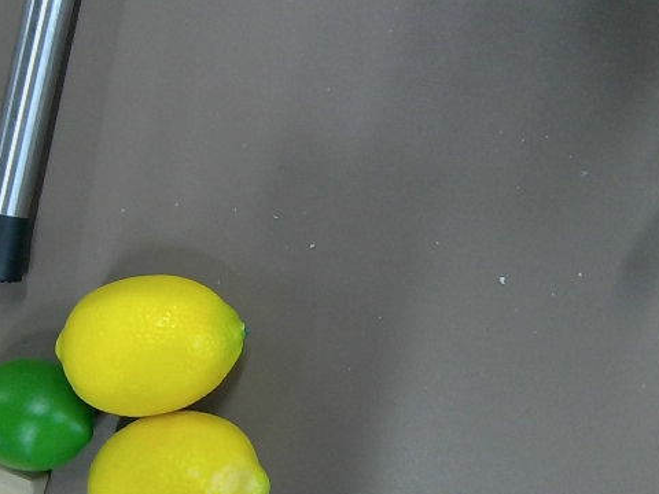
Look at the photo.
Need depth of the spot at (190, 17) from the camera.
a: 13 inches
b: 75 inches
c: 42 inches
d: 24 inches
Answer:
a
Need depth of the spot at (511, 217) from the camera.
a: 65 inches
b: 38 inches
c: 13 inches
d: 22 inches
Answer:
c
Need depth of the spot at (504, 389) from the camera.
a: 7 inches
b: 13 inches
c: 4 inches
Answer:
b
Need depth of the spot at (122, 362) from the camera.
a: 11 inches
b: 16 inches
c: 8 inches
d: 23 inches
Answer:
a
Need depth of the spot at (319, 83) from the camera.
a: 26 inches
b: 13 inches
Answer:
b
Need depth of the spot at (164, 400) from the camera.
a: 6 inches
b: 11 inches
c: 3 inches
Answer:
b
